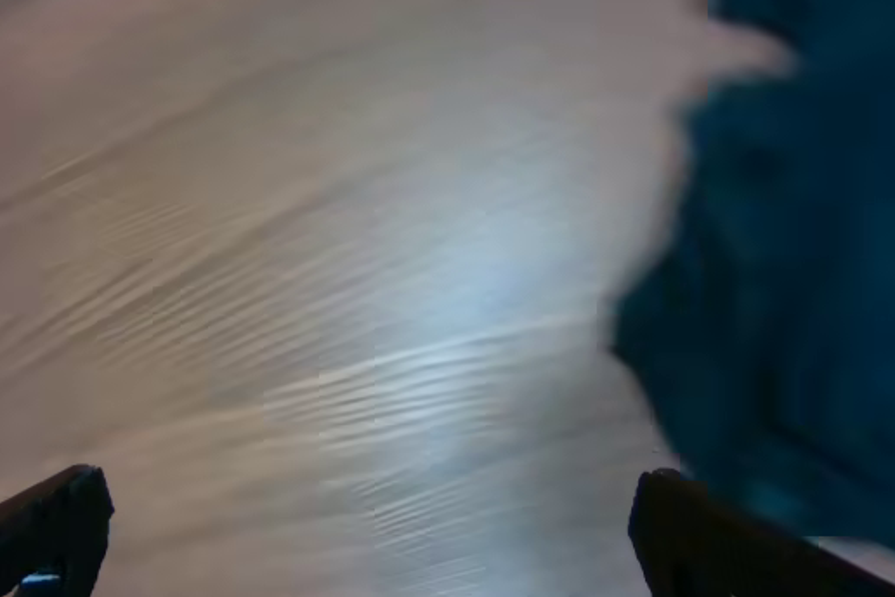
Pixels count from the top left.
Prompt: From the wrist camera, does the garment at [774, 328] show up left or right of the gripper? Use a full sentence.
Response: The lateral correction needed for the garment is to the right.

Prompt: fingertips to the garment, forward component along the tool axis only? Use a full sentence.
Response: Along where the gripper points, the separation between its tips and the garment is 203mm.

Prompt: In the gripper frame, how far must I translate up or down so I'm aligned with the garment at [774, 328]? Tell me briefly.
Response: Move 77mm down.

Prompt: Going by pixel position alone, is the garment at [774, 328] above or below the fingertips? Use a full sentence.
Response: In the frame, the garment at [774, 328] is above the fingertips.

